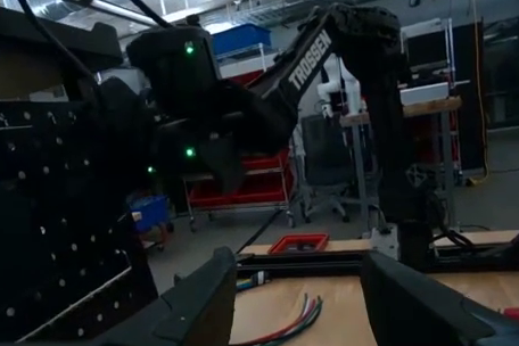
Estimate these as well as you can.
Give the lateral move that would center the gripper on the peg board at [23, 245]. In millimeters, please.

For the peg board at [23, 245]: 185 mm left.

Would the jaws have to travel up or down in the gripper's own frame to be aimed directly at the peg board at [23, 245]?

Shift down.

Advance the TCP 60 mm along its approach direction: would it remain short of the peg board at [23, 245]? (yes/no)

Yes.

